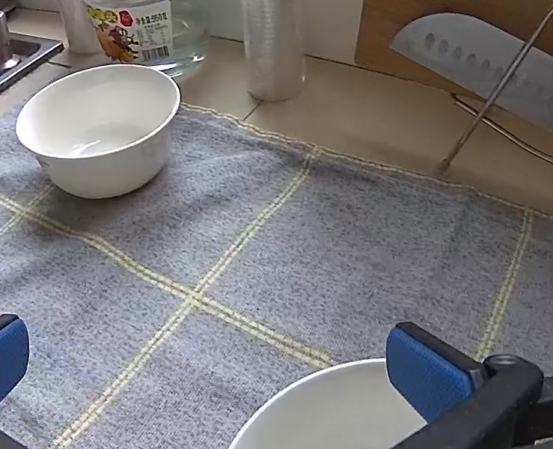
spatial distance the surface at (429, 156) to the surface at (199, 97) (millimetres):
189
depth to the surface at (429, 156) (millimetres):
376
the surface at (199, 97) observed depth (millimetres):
441
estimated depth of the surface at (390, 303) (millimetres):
288
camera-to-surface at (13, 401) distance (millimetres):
247
